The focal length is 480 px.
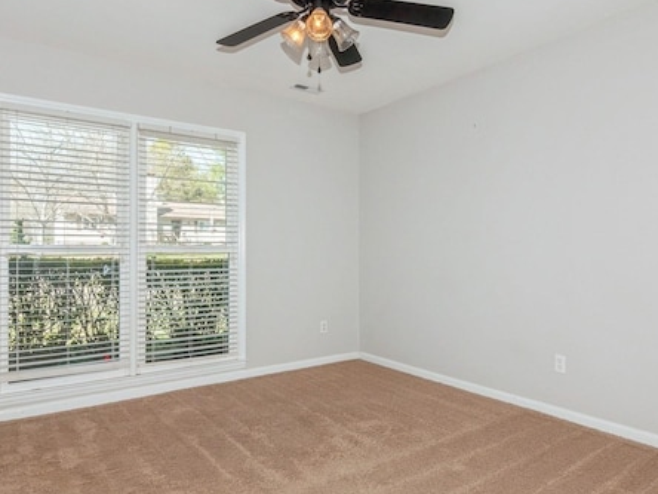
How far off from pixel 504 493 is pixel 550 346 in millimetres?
1382

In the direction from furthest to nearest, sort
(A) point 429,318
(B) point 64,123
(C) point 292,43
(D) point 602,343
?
(A) point 429,318
(B) point 64,123
(D) point 602,343
(C) point 292,43

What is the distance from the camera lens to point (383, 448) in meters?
2.79

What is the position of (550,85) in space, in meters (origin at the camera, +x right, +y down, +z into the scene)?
(1.56, -1.14, 3.35)

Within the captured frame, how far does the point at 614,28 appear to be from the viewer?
298 centimetres

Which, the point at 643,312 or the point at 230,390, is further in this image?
the point at 230,390

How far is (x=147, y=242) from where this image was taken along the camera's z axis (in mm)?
3944

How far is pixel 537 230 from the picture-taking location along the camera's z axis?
135 inches

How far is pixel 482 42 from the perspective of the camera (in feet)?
10.9

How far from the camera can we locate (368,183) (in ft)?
16.5

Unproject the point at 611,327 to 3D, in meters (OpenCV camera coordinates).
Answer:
(1.79, 0.51, 2.99)

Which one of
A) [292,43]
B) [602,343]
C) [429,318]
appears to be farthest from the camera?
[429,318]

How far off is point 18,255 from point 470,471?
3.26 meters

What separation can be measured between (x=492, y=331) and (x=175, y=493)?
253 cm

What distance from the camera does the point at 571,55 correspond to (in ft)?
10.6

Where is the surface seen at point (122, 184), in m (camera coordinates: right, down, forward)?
(-1.62, -0.49, 3.83)

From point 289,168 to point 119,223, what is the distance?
162cm

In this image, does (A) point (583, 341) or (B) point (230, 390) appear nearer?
(A) point (583, 341)

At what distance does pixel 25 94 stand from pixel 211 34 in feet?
4.53

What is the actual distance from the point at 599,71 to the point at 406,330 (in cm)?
263

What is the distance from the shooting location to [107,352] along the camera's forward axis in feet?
12.3

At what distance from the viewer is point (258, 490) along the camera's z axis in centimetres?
233
